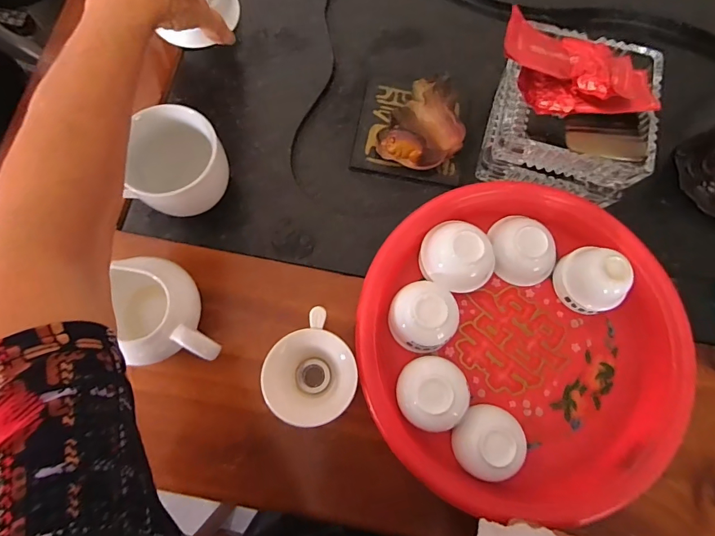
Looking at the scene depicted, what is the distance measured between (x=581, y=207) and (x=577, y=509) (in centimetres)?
23.5

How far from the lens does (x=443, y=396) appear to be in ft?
0.97

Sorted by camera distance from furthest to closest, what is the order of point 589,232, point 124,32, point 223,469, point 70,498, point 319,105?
point 319,105
point 589,232
point 223,469
point 124,32
point 70,498

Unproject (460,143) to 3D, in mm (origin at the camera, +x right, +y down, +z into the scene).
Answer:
(93, -112, 382)

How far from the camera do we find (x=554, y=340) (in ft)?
1.15

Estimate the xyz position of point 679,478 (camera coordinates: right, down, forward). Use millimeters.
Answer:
(252, 165, 331)

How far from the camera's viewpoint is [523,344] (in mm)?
350

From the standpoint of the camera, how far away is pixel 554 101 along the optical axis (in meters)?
0.34

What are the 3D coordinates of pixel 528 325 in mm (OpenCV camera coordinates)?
(143, 48, 354)

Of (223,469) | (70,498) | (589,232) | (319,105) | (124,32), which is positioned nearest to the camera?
(70,498)

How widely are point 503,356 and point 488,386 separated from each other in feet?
0.09

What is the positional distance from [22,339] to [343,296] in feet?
0.72

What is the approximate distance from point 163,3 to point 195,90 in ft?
0.40

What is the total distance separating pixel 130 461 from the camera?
0.659 feet

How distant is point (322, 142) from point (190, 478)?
0.994ft

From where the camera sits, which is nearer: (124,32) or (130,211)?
(124,32)

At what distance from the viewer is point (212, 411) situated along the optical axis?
34.0cm

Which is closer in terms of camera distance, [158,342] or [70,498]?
[70,498]

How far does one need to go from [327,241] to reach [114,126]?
0.18m

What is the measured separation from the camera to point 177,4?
1.011ft

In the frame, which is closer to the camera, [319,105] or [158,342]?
[158,342]

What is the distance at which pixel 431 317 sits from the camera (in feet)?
1.04

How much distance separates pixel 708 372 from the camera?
35.4 cm
